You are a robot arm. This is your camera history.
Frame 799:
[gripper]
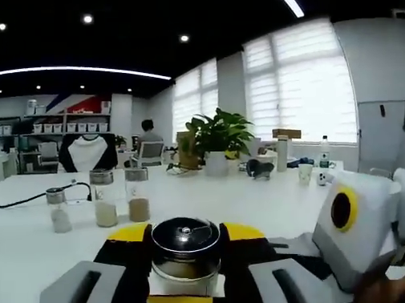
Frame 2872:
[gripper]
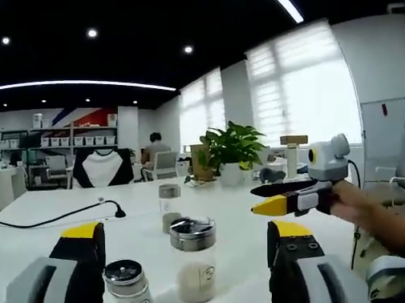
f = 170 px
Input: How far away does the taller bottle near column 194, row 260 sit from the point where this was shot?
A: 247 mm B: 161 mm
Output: B: 161 mm
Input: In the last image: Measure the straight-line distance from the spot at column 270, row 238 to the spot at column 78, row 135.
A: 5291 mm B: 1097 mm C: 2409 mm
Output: A: 5291 mm
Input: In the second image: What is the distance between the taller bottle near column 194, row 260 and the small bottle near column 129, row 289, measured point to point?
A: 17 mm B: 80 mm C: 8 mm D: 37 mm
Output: B: 80 mm
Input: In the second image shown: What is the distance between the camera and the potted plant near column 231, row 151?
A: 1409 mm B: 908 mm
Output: B: 908 mm
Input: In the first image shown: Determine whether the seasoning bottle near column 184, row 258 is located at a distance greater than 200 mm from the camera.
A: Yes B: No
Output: B: No
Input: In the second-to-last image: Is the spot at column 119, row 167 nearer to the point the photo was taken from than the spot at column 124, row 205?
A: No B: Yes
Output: A: No
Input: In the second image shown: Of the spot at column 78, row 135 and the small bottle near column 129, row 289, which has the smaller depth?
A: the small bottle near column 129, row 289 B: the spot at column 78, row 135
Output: A: the small bottle near column 129, row 289
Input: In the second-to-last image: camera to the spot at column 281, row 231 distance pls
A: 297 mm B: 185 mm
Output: A: 297 mm
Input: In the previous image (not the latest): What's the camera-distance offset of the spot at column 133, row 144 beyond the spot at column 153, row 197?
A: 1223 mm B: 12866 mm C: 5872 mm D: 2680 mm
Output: D: 2680 mm
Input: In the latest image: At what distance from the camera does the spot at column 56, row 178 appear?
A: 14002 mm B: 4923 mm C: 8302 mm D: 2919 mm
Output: D: 2919 mm
